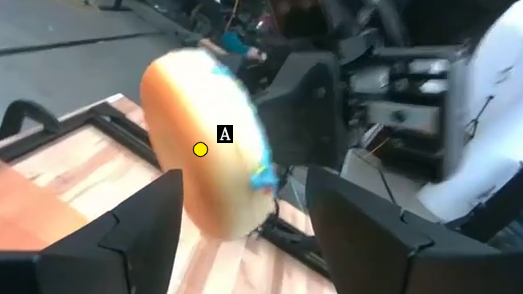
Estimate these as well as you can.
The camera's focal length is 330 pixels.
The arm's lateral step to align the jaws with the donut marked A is 17 millimeters left.
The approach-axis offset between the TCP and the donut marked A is 23 millimeters.
